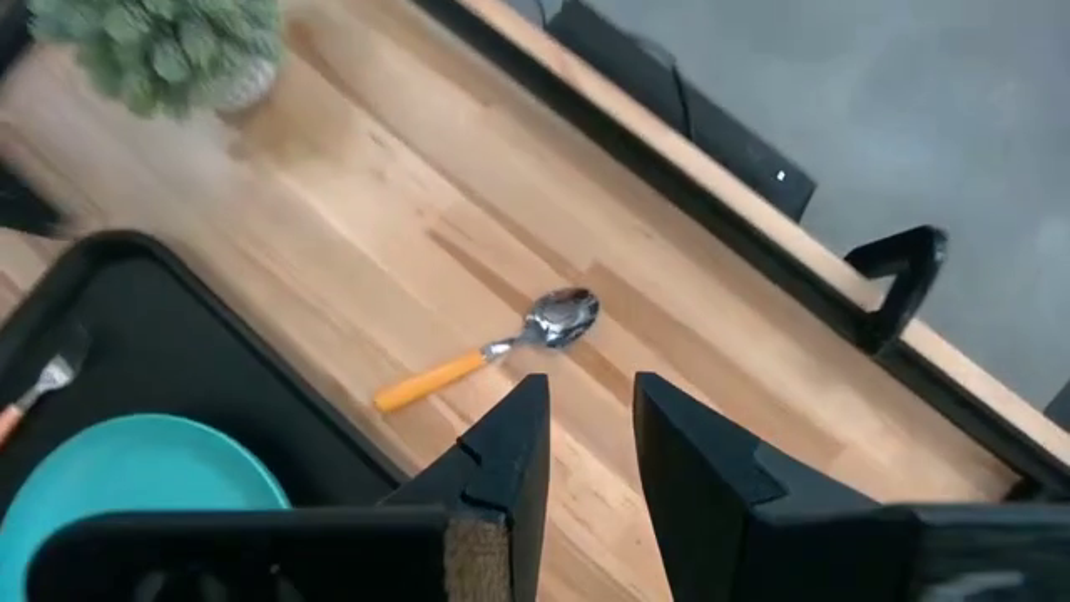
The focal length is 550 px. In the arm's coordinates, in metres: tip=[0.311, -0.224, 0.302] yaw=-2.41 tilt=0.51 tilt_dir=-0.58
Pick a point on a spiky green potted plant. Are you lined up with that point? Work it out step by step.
Spiky green potted plant: pixel (176, 56)
Where the gripper would land: (616, 379)
Error right in the picture: about -0.283 m
Error up in the picture: about 0.209 m
Picture right, in the arm's axes = (cos(yaw), sin(yaw)) = (cos(-2.41), sin(-2.41)) = (-0.744, -0.668)
Picture up, in the arm's axes = (-sin(yaw), cos(yaw)) = (0.668, -0.744)
Move = error right * picture right + error up * picture up = -0.283 * (-0.744, -0.668) + 0.209 * (0.668, -0.744) = (0.350, 0.034) m
Goal = tip + move = (0.311, -0.224) + (0.350, 0.034) = (0.661, -0.190) m
Length of the move = sqrt(0.350^2 + 0.034^2) = 0.352 m
Lined up (within 0.02 m)? 0.352 >= 0.02, so no
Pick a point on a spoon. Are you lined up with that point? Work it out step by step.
Spoon: pixel (562, 315)
Where the gripper would land: (616, 379)
Error right in the picture: about -0.039 m
Error up in the picture: about 0.047 m
Picture right, in the arm's axes = (cos(yaw), sin(yaw)) = (cos(-2.41), sin(-2.41)) = (-0.744, -0.668)
Picture up, in the arm's axes = (-sin(yaw), cos(yaw)) = (0.668, -0.744)
Move = error right * picture right + error up * picture up = -0.039 * (-0.744, -0.668) + 0.047 * (0.668, -0.744) = (0.060, -0.009) m
Goal = tip + move = (0.311, -0.224) + (0.060, -0.009) = (0.371, -0.233) m
Length of the move = sqrt(0.060^2 + (-0.009)^2) = 0.061 m
Lined up (within 0.02 m)? 0.061 >= 0.02, so no
